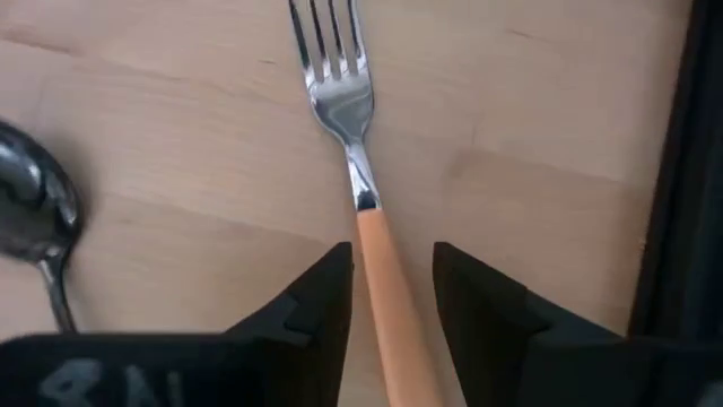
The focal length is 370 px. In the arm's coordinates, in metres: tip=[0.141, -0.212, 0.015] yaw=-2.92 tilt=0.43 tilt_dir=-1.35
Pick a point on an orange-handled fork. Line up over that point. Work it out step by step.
Orange-handled fork: at (364, 204)
Spot straight below the gripper: (391, 261)
Gap right in the picture ≈ -0.010 m
Gap up in the picture ≈ 0.020 m
Picture right, in the arm's axes = (cos(yaw), sin(yaw)) = (cos(-2.92), sin(-2.92)) = (-0.976, -0.220)
Picture up, in the arm's axes = (-sin(yaw), cos(yaw)) = (0.220, -0.976)
Move = gap right × picture right + gap up × picture up = -0.010 × (-0.976, -0.220) + 0.020 × (0.220, -0.976) = (0.014, -0.017) m
Target = tip + move = (0.141, -0.212) + (0.014, -0.017) = (0.155, -0.229) m
Distance to move = √(0.014² + (-0.017)²) = 0.022 m
Lined up already (within 0.02 m)? 0.022 ≥ 0.02, so no
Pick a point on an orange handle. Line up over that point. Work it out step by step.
Orange handle: at (389, 295)
Spot straight below the gripper: (391, 261)
Gap right in the picture ≈ -0.001 m
Gap up in the picture ≈ -0.012 m
Picture right, in the arm's axes = (cos(yaw), sin(yaw)) = (cos(-2.92), sin(-2.92)) = (-0.976, -0.220)
Picture up, in the arm's axes = (-sin(yaw), cos(yaw)) = (0.220, -0.976)
Move = gap right × picture right + gap up × picture up = -0.001 × (-0.976, -0.220) + (-0.012) × (0.220, -0.976) = (-0.002, 0.012) m
Target = tip + move = (0.141, -0.212) + (-0.002, 0.012) = (0.139, -0.200) m
Distance to move = √((-0.002)² + 0.012²) = 0.012 m
Lined up already (within 0.02 m)? 0.012 < 0.02, so yes
